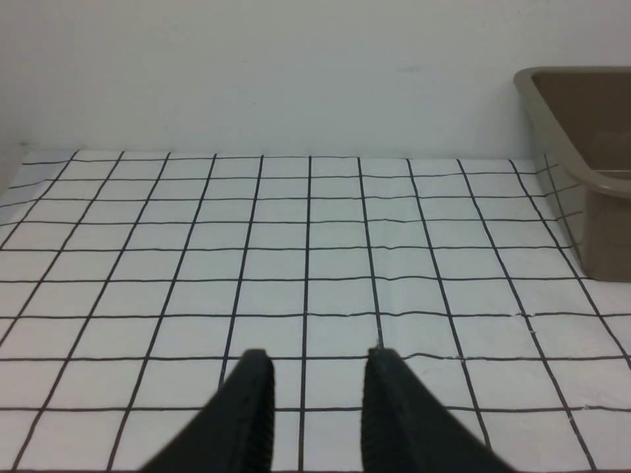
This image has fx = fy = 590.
1. Estimate the distance from the camera to the box seen at 628,230. No need to be exact. Spell it out.
Thirty-nine centimetres.
2. distance from the box seen at 628,230 to the spot at pixel 426,313? No need to be exact. Spell it out.
Fourteen centimetres.
3. I wonder if the spot at pixel 4,110 is further away from the camera than the spot at pixel 365,310.
Yes.
4. Could you figure out which of the spot at pixel 311,346 and the spot at pixel 199,423 is farther away?
The spot at pixel 311,346.
